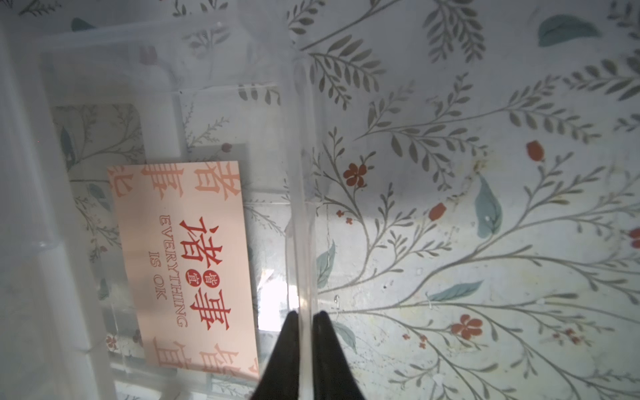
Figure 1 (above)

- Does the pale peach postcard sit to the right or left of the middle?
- left
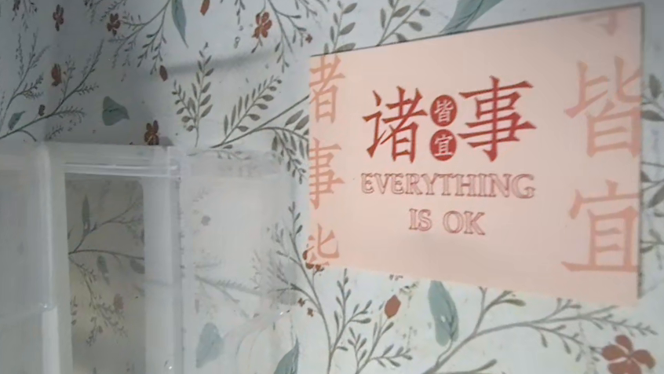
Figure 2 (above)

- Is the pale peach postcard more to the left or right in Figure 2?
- right
